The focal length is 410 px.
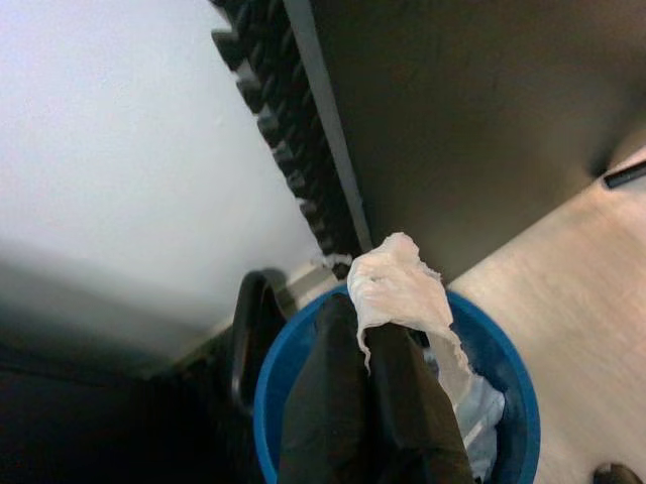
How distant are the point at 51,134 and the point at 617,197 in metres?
0.870

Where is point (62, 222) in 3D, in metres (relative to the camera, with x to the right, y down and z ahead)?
(-0.256, -0.018, 0.404)

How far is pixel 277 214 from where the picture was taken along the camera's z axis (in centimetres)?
57.9

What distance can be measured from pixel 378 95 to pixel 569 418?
60.1 centimetres

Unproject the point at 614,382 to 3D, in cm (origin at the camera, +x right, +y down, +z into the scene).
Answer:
(44.6, 21.9, 62.9)

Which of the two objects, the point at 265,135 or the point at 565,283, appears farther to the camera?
the point at 565,283

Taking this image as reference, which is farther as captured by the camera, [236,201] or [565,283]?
[565,283]

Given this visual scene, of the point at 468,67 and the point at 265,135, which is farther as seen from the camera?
the point at 265,135

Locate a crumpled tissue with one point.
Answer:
(399,287)

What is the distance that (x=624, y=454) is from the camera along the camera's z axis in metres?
0.588

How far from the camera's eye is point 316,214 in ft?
1.885

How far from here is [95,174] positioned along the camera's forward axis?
1.258ft

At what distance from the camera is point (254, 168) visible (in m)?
0.485

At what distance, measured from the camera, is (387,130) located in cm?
32.7

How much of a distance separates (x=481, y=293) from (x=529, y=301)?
0.257 feet

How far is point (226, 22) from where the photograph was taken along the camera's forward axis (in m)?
0.334

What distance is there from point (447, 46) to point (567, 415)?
596mm

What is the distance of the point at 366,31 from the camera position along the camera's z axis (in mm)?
244
